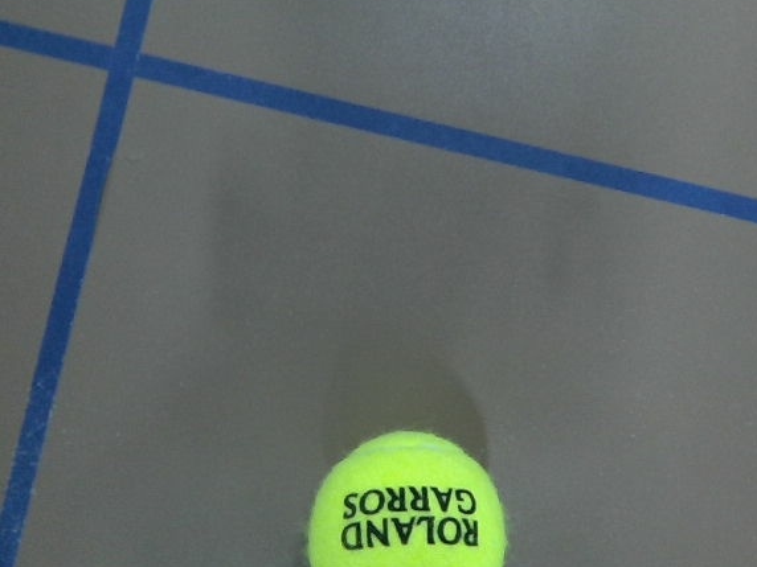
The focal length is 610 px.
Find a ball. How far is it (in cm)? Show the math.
Position in the image: (406, 505)
Endpoints: (315, 501), (499, 501)
Apparent span = 499 - 315 = 184 px
Actual span ≈ 6.3 cm
Distance from the camera = focal length · actual span / apparent span = 610 · 6.3 / 184 = 20.9 cm
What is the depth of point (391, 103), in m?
0.252
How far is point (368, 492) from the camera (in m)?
0.198
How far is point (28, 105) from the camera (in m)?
0.243
